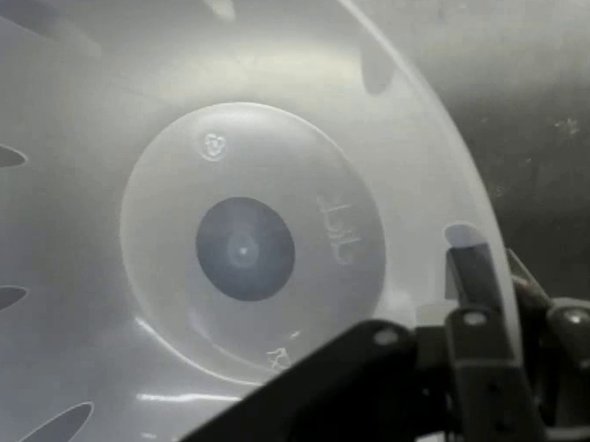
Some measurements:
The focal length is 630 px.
What depth does the camera see the bowl at x=244, y=151 at (inches)? Reply in plain English.
From the look of it, the bowl at x=244, y=151 is 9.0 inches from the camera.
What depth does the camera see pixel x=108, y=35 at (inches)? Reply in plain English.
From the look of it, pixel x=108, y=35 is 8.0 inches from the camera.
What depth does the camera see pixel x=368, y=226 at (inches)? Reply in plain English.
From the look of it, pixel x=368, y=226 is 8.7 inches from the camera.
What depth does the camera see pixel x=42, y=223 at (inches)? Reply in plain English.
From the look of it, pixel x=42, y=223 is 9.4 inches from the camera.
What depth does the camera see pixel x=55, y=75 at (inches)? Reply in plain English.
From the look of it, pixel x=55, y=75 is 8.4 inches from the camera.
What depth does the camera see pixel x=12, y=204 at (inches)? Reply in plain English.
From the look of it, pixel x=12, y=204 is 9.1 inches from the camera.
